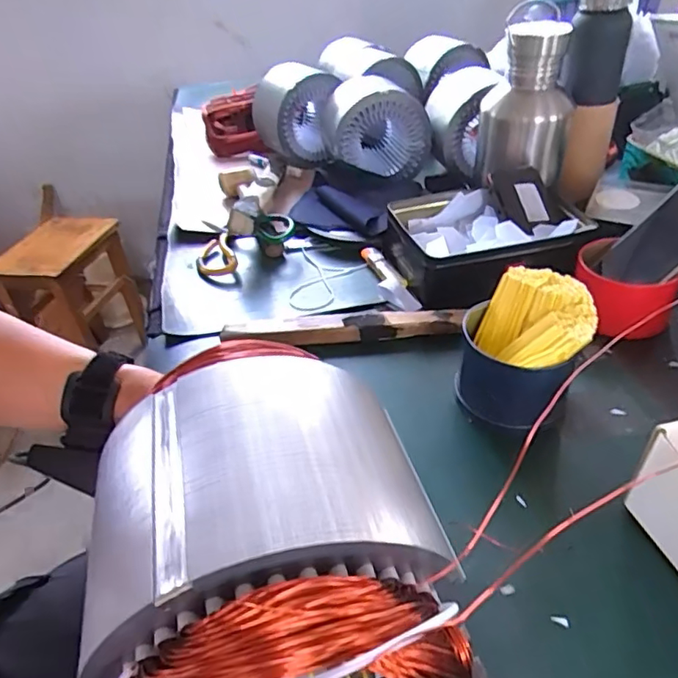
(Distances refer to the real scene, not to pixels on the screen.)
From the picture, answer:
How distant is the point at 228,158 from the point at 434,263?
0.618 meters

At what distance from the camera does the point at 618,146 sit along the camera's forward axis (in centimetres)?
88.7

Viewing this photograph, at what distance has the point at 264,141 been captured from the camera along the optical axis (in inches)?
40.74

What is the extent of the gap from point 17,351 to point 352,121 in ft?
1.940

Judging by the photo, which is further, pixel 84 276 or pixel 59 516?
pixel 84 276

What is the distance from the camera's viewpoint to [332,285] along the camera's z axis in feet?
2.218

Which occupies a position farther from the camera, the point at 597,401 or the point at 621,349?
the point at 621,349

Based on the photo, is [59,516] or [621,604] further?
[59,516]

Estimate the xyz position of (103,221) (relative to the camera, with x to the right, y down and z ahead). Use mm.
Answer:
(-683, -339, 1587)

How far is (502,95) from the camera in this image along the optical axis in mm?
739

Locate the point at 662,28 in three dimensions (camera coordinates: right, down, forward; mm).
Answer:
(501, -480, 849)

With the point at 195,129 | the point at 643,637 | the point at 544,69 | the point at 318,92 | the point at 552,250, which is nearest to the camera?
the point at 643,637

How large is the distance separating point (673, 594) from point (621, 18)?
69.3 cm

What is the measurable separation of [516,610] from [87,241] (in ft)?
5.076

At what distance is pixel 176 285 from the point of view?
691 millimetres

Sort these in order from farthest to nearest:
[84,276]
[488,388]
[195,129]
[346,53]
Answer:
[84,276] > [195,129] > [346,53] > [488,388]

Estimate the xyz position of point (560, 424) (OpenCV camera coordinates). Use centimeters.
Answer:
(19.4, 7.5, 48.0)

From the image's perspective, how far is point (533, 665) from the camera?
1.092ft

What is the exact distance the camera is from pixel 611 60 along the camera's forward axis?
0.742m

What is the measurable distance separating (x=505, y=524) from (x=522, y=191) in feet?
1.415

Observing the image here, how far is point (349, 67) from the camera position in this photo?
43.89 inches

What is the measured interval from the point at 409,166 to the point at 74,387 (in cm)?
65.4

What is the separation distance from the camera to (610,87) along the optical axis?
767 millimetres
